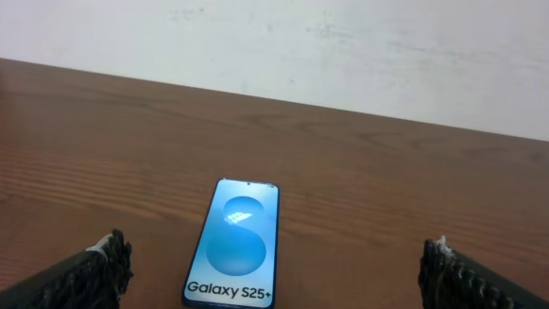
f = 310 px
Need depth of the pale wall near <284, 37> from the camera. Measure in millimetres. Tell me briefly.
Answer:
From the viewpoint of this photo, the pale wall near <284, 37> is 554 millimetres away.
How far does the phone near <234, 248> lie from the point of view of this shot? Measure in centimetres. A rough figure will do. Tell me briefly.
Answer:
Seen from the camera, the phone near <234, 248> lies at a depth of 29 centimetres.
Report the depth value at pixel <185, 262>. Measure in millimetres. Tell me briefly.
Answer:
The depth of pixel <185, 262> is 279 millimetres.
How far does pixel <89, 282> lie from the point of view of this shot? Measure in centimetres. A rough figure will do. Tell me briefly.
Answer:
Along the camera's viewing axis, pixel <89, 282> is 7 centimetres out.
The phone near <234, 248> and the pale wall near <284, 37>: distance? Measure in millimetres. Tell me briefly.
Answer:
The Euclidean distance from the phone near <234, 248> to the pale wall near <284, 37> measures 404 millimetres.
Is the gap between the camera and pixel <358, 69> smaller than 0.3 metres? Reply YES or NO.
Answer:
NO
